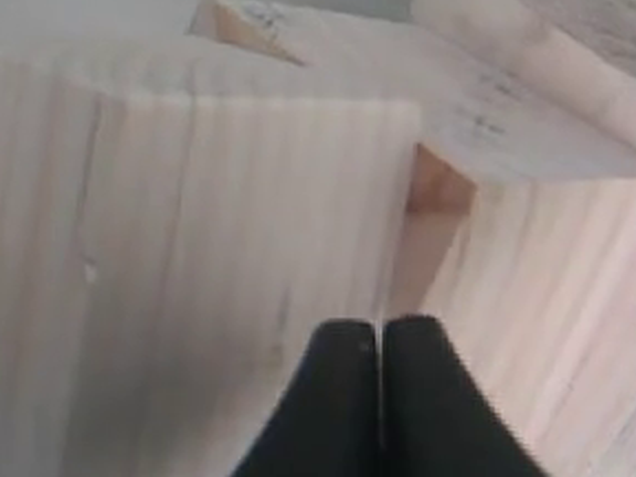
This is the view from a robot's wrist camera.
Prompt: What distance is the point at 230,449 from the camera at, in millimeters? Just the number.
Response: 135

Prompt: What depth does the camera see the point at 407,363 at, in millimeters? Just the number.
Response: 105

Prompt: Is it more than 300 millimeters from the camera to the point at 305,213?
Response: no

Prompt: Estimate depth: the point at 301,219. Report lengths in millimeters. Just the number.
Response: 129

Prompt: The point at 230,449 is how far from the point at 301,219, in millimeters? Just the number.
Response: 29

